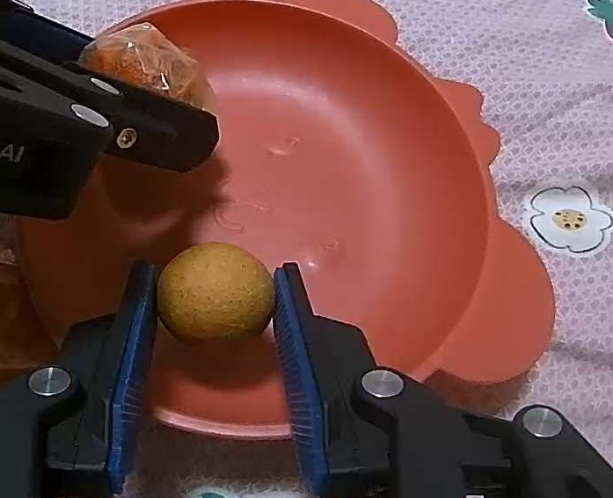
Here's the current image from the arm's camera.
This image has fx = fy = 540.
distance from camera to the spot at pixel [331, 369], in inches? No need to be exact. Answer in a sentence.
I'd say 4 in.

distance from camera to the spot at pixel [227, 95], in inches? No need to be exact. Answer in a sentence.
I'd say 7 in.

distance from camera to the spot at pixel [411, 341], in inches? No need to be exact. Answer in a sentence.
I'd say 5 in.

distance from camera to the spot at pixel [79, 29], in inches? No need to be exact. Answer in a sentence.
I'd say 8 in.

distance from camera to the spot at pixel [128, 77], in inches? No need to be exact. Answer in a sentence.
I'd say 5 in.

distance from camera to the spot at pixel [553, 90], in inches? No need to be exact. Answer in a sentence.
I'd say 8 in.

